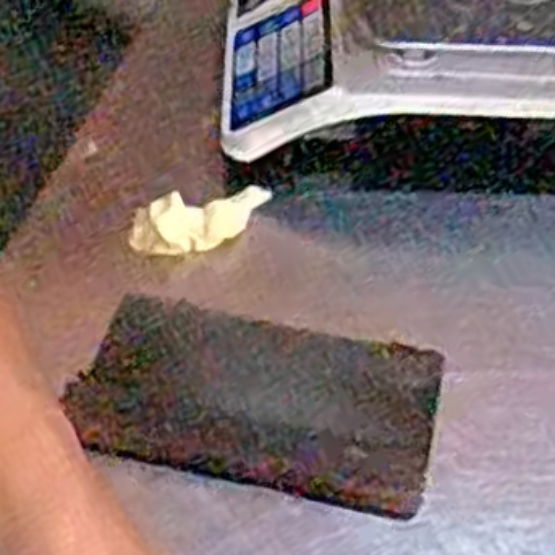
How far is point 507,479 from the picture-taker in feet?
2.11

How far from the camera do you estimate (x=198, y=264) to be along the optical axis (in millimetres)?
778

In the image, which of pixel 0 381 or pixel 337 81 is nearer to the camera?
pixel 0 381

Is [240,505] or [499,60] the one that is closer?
[240,505]

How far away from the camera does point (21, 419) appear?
0.37 metres

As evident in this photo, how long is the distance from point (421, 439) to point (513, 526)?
6.5 cm

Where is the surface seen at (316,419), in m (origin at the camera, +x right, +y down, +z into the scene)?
(0.021, 0.080, 0.655)

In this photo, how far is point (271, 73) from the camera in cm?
76.0

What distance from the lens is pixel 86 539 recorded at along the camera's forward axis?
35.4 cm

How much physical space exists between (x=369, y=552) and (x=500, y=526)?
72 mm

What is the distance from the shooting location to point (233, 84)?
77.0cm

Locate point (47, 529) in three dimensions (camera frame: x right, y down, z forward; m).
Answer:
(-0.071, 0.078, 0.354)

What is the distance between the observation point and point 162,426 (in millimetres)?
656

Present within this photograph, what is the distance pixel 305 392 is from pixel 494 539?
0.13 meters

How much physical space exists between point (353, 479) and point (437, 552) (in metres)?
0.06

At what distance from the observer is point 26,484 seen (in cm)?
36.1

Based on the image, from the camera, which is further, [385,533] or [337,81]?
[337,81]

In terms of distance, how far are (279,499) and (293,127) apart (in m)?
0.24

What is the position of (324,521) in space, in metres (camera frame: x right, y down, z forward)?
(0.024, 0.128, 0.610)

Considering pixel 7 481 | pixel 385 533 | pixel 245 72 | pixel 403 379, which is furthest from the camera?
pixel 245 72

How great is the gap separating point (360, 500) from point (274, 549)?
0.171ft

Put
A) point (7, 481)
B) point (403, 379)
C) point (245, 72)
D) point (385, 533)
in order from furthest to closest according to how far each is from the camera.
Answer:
point (245, 72) > point (403, 379) > point (385, 533) > point (7, 481)

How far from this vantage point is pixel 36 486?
0.36m
